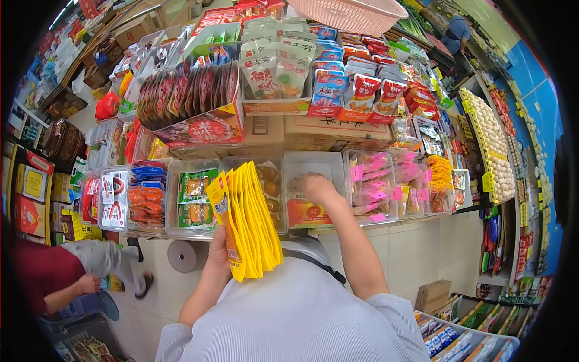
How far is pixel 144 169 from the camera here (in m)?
0.39

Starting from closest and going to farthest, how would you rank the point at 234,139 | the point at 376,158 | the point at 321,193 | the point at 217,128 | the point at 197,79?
the point at 197,79
the point at 217,128
the point at 234,139
the point at 321,193
the point at 376,158

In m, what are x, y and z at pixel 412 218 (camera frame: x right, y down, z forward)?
(0.420, 0.117, 0.505)

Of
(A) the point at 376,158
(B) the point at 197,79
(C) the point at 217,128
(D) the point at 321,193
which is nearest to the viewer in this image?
(B) the point at 197,79

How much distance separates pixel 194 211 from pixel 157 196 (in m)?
0.11

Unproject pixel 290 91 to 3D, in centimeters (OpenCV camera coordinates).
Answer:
(0.9, -18.0, 33.5)

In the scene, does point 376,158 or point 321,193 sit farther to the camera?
point 376,158

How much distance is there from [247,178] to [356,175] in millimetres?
278

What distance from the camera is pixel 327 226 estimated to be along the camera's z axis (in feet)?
1.64

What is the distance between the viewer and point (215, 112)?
10.37 inches

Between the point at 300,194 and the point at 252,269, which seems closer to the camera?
the point at 252,269

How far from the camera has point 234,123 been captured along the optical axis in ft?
1.01

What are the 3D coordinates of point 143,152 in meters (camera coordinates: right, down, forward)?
(-0.471, -0.101, 0.476)

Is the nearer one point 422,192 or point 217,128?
point 217,128

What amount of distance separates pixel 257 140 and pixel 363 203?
0.30 metres

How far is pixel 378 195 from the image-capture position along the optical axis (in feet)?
1.40

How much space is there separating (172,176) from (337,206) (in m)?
0.45

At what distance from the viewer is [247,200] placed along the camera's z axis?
291mm

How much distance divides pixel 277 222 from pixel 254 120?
26.7cm

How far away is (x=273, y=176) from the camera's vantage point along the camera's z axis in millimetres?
488

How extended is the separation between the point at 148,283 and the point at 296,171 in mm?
1439

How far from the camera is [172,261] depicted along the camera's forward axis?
100.9cm

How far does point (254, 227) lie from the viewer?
28.3 cm
